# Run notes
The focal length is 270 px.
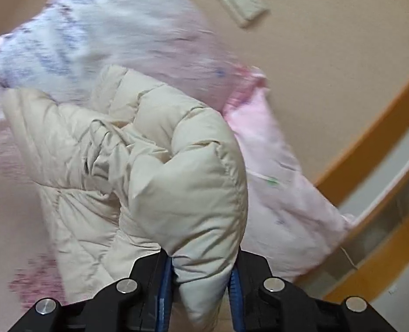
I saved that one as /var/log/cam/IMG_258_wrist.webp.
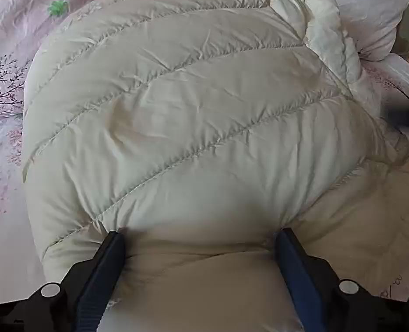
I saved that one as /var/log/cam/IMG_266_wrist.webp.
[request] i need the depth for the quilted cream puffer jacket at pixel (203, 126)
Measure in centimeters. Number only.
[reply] 11.2
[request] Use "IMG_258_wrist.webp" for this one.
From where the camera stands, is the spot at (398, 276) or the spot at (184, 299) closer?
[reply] spot at (184, 299)
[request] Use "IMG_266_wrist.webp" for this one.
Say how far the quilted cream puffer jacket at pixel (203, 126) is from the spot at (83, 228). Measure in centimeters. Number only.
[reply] 6.5
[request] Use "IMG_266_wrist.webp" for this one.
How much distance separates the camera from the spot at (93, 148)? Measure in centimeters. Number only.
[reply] 10.8
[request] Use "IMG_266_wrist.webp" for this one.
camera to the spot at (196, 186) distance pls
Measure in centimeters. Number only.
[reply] 10.4
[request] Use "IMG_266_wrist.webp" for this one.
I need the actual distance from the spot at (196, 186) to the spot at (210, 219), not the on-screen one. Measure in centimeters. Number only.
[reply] 1.4
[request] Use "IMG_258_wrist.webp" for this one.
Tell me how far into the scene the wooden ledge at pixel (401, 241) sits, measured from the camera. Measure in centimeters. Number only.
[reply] 146.7
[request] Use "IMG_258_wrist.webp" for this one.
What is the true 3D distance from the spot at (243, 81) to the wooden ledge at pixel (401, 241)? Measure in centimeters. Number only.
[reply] 172.4
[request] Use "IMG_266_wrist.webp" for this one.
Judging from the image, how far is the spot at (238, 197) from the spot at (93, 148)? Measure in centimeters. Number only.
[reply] 6.4
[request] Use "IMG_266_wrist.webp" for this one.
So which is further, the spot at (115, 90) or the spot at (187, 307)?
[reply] spot at (115, 90)
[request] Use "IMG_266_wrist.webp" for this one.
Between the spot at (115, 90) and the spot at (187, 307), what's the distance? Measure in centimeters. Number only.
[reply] 9.9
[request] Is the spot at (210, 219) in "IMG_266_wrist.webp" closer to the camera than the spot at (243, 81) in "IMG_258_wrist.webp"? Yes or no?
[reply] yes
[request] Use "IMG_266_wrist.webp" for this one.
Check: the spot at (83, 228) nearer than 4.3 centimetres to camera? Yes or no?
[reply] no
